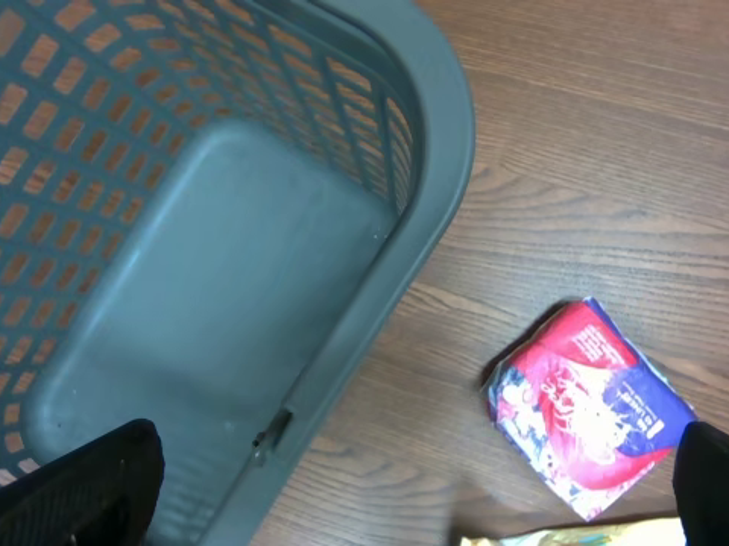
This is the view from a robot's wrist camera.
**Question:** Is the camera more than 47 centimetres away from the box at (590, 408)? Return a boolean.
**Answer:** false

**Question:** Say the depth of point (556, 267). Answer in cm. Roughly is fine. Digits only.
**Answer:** 43

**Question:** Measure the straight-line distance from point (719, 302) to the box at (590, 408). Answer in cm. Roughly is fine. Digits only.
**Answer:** 17

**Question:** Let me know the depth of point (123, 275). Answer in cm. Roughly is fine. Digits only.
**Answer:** 48

